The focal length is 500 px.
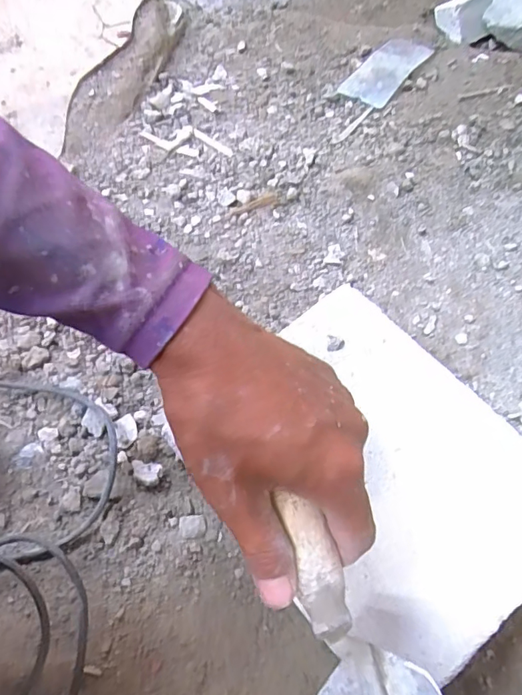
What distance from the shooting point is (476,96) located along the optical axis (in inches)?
23.23

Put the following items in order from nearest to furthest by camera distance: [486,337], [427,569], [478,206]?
[427,569] → [486,337] → [478,206]

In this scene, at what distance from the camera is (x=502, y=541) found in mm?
331

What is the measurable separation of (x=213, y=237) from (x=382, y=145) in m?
0.225

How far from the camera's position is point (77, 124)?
23.14 inches

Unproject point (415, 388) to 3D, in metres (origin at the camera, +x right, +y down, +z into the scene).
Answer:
(0.118, 0.031, 0.381)

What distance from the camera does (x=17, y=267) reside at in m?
0.211

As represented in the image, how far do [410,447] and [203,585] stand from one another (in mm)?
199

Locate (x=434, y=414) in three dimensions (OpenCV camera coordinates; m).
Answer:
(0.130, 0.050, 0.371)

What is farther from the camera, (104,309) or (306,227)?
(306,227)

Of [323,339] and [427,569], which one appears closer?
[427,569]

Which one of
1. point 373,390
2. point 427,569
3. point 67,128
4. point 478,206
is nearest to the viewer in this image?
point 427,569

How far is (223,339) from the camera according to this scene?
21.9 centimetres

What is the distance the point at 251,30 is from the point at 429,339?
50.6 cm

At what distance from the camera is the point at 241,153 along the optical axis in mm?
577

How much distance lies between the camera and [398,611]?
1.040 ft

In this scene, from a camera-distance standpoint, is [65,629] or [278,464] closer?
[278,464]

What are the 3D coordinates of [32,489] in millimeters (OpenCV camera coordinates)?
(-205, 128, 447)

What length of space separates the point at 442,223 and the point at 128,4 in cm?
48.1

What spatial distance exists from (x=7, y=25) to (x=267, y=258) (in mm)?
465

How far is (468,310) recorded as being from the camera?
1.579ft

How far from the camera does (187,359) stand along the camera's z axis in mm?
216

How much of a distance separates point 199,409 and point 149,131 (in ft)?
1.610
